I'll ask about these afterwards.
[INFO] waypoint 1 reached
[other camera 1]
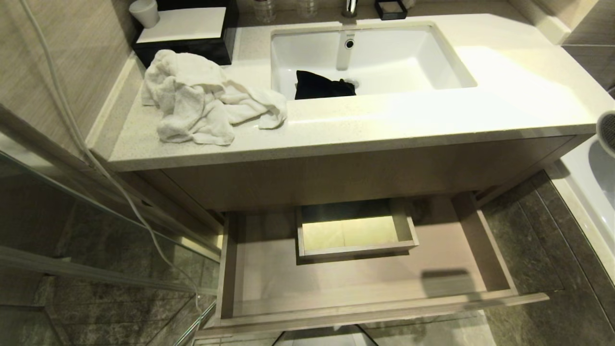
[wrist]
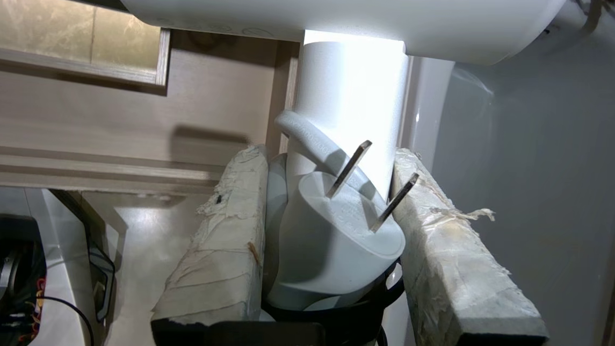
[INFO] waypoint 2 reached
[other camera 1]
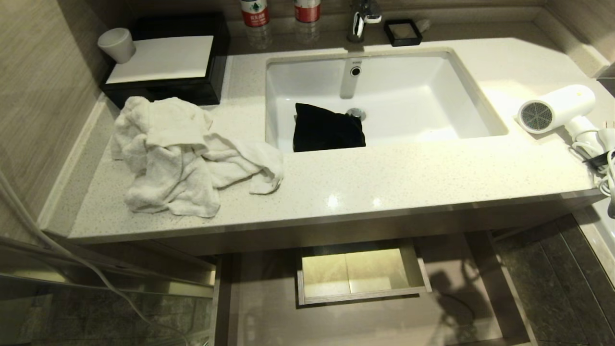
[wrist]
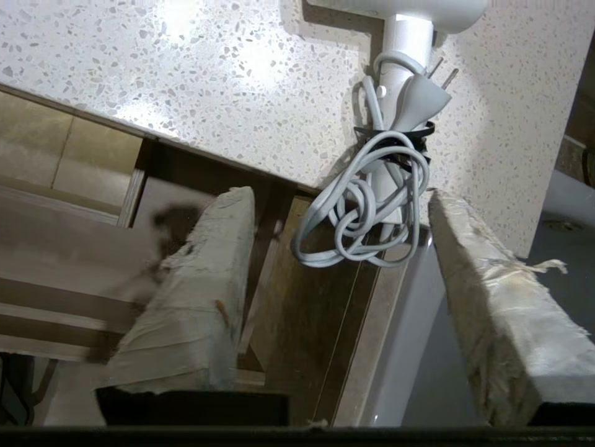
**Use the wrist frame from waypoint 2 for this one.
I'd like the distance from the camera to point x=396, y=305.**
60.4 centimeters

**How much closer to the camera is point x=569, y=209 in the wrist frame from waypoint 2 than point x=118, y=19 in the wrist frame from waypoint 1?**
21.0 centimeters

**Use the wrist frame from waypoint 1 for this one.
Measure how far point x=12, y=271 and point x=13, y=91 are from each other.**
39.2 centimeters

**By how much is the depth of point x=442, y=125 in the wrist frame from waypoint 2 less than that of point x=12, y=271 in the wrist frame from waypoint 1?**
41.5 centimeters

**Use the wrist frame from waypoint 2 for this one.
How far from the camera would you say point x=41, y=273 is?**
72.5 centimeters

